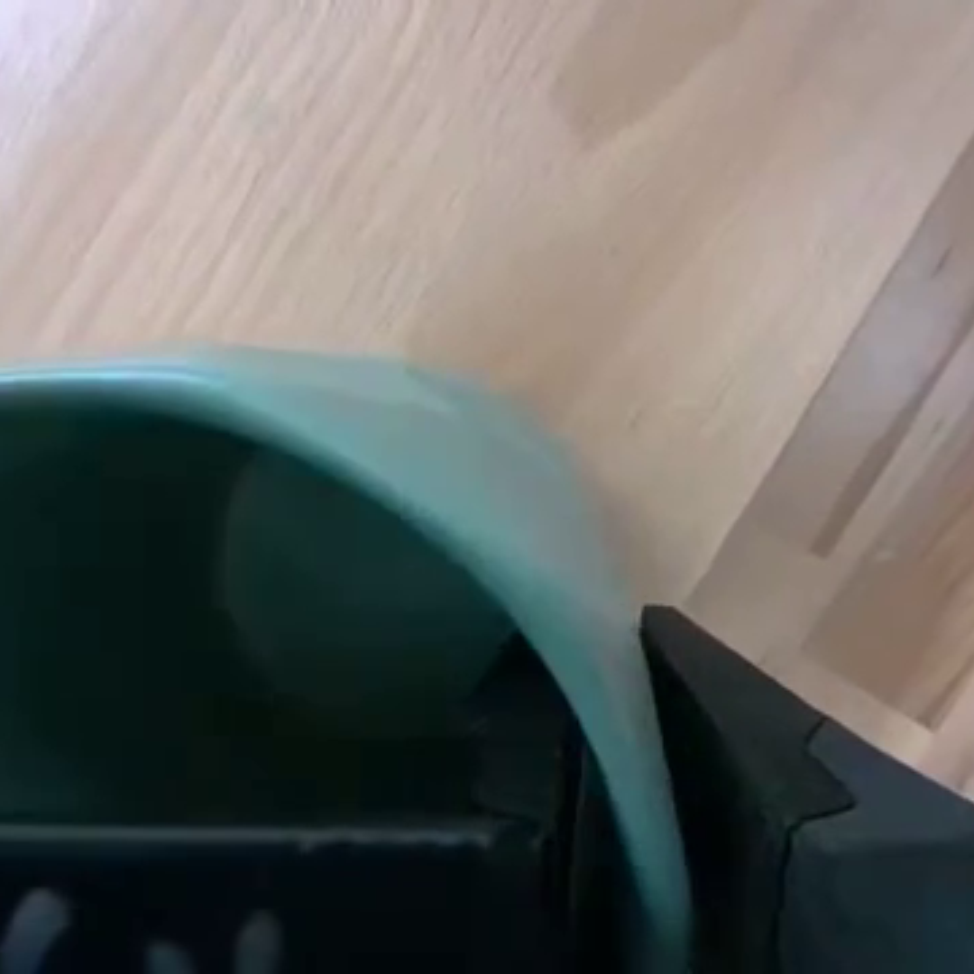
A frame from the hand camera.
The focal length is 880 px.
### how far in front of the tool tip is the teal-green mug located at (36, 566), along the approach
1.1 cm

